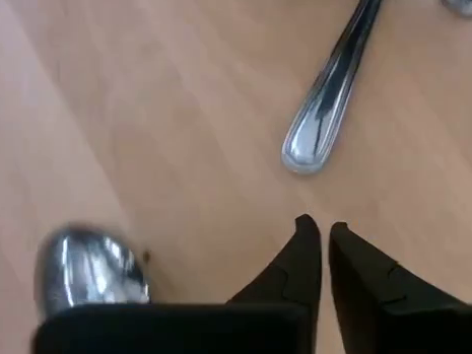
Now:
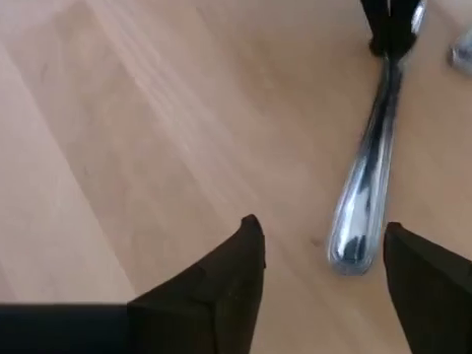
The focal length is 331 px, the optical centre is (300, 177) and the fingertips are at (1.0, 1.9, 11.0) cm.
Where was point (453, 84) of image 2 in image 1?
[440, 18]
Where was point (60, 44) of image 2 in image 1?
out of view
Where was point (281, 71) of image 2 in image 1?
out of view
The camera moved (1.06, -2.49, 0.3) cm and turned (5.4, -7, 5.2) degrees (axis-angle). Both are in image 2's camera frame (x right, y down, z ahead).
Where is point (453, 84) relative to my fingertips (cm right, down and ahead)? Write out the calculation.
Same point in image 1: (440, 18)
Lens distortion: small
Corrected for the turn = (440, 18) rotated by (-5.4, 7, -5.2) degrees = (469, 33)
Parallax in y = 33 - 84 = -51 px
Pixels from centre = 33 - 177 = -144 px
Depth = (focal length × move down - pixels from centre × move ahead) / parallax = (331 × (-2.49) - (-144) × 0.3) / (-51) = (-824.19 - (-43.2)) / (-51) = -780.99 / (-51) = 15.3 cm
Right of the camera = (x - centre x) × depth / focal length = (453 - 300) × 15.3 / 331 = 7.1 cm
Down from the camera = (y - centre y) × depth / focal length = (84 - 177) × 15.3 / 331 = -4.3 cm
From the fingertips = (right, down, depth) - fingertips = (7.1, -4.3, 15.3) - (1.0, 1.9, 11.0) = (6.1, -6.2, 4.3) cm
Between the fingers? no
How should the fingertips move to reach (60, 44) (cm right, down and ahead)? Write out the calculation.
Same point in image 1: out of view, so can't triangulate
Depth by eye ≈ 16.9 cm
Right of the camera ≈ -12.4 cm
Down from the camera ≈ -6.9 cm
From the fingertips = (right, down, depth) - fingertips = (-12.4, -6.9, 16.9) - (1.0, 1.9, 11.0) = (-13.4, -8.8, 5.9) cm
Between the fingers? no
